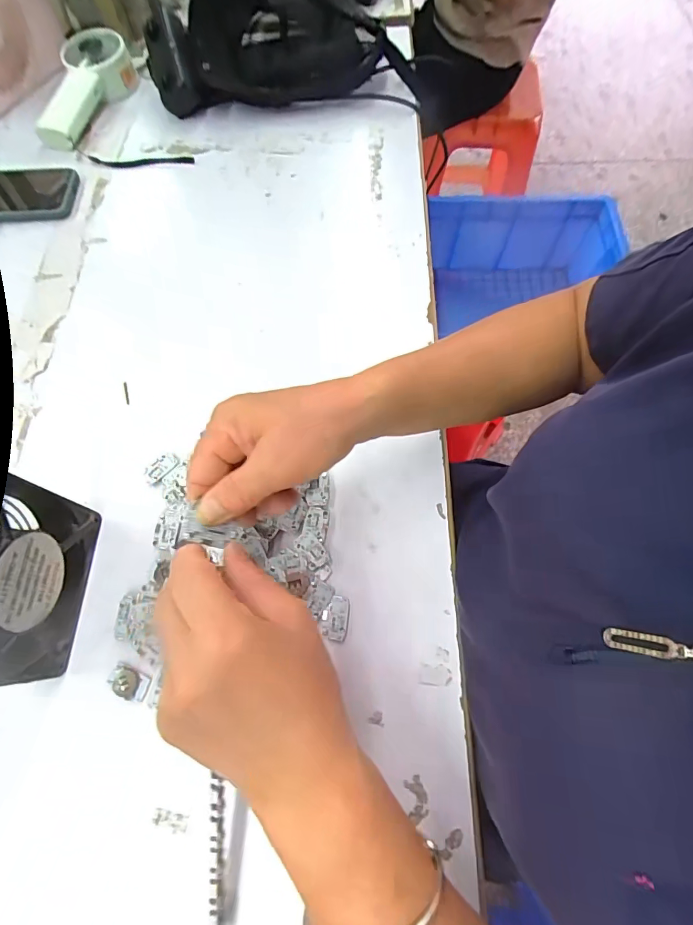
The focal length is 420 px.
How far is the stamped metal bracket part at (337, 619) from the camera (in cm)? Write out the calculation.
Edge pixels: (339, 595), (331, 641)
Real size ≈ 3.5 cm
Size in the image = √((339 − 331)² + (641 − 595)²) = 47 px
Depth = focal length × real size / size in the image = 420 × 3.5 / 47 = 31.3 cm
